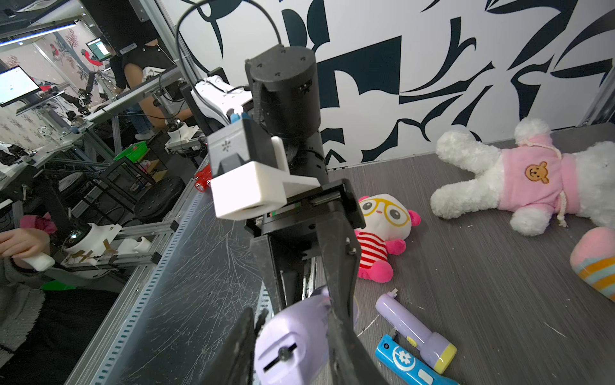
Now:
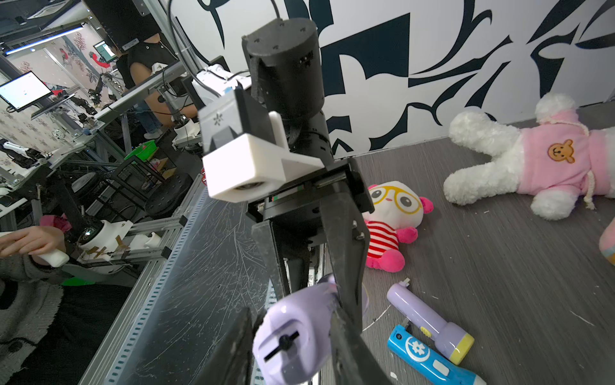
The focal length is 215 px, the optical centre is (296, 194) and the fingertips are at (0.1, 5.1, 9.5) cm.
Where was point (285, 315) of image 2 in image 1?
[284, 328]
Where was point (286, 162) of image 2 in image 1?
[286, 185]
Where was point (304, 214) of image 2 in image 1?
[300, 230]
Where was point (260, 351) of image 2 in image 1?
[260, 361]
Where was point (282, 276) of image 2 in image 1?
[278, 289]
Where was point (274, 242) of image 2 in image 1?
[272, 256]
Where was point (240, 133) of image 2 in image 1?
[247, 161]
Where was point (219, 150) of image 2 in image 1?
[227, 174]
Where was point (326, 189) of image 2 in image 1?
[321, 207]
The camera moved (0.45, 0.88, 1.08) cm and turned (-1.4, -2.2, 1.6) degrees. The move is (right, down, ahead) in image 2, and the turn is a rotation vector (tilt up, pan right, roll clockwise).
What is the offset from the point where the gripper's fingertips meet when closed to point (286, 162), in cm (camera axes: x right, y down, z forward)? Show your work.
Match in image 1: (286, 185)
Lens distortion: small, but non-square pixels can throw off triangulation
Depth ~ 13.2 cm
Right of the camera ~ -0.6 cm
Down from the camera ~ -1.8 cm
From the fingertips = (right, down, depth) - fingertips = (-0.6, -1.8, 13.2) - (0.1, 5.1, 9.5) = (-0.7, -6.9, 3.7) cm
Would closing now pinch that exact spot? no
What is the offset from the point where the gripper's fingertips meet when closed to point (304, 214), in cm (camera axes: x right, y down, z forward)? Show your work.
Match in image 1: (300, 230)
Lens distortion: small, but non-square pixels can throw off triangulation
Depth ~ 17.2 cm
Right of the camera = (x - centre x) * depth / focal length = (304 - 296) * 17.2 / 215 = 0.6 cm
Down from the camera = (y - centre y) * depth / focal length = (214 - 194) * 17.2 / 215 = 1.6 cm
From the fingertips = (right, down, depth) - fingertips = (0.6, 1.6, 17.2) - (0.1, 5.1, 9.5) = (0.5, -3.5, 7.7) cm
Would closing now pinch that exact spot? no
